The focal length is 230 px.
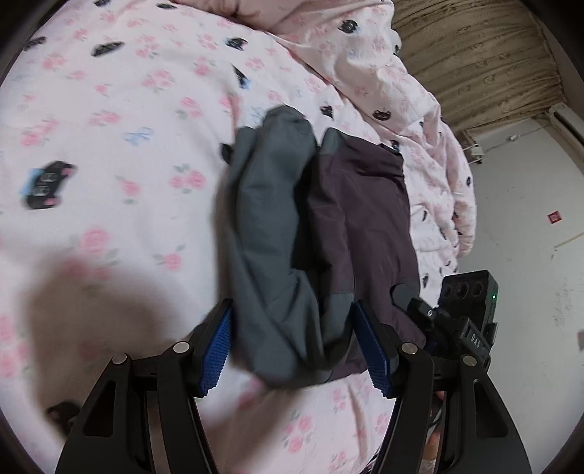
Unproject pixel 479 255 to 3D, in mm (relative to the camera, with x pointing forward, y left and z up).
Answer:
(1191, -1331, -62)

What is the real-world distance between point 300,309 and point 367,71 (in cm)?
32.9

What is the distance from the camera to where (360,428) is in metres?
0.139

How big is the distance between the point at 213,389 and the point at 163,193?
10.1 cm

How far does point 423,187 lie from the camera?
0.395m

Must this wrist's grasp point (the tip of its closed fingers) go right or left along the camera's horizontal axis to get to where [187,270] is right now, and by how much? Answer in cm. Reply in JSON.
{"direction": "left", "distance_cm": 4.9}

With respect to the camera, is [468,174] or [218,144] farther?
[468,174]

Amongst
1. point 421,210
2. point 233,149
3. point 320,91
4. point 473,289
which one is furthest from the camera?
point 421,210

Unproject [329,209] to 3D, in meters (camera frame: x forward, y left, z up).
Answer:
(0.129, -0.022, 0.022)

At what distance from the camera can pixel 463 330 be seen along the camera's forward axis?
12.8cm

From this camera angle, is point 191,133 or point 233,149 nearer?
point 191,133

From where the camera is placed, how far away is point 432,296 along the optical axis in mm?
396

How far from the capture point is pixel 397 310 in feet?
0.528

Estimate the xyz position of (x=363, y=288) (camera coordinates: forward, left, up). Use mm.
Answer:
(140, -46, -28)

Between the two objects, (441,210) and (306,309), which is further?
(441,210)

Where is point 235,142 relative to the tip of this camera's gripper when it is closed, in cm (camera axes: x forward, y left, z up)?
(0.1, 3.7, 10.3)

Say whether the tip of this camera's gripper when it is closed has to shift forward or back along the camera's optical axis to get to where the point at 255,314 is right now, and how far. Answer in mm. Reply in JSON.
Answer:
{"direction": "back", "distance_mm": 32}

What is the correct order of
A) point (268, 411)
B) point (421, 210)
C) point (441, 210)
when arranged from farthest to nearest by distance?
point (441, 210)
point (421, 210)
point (268, 411)

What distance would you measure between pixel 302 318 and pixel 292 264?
0.029 metres

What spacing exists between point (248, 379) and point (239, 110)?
19.0 centimetres

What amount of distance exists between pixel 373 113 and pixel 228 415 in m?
0.410

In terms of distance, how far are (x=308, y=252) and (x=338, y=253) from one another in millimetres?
18

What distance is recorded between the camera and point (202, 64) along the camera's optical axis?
0.448 ft

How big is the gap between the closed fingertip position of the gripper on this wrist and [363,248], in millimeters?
58

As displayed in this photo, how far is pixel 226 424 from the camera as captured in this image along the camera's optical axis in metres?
0.081

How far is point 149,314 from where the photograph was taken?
79 millimetres

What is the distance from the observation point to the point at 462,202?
1.598 ft
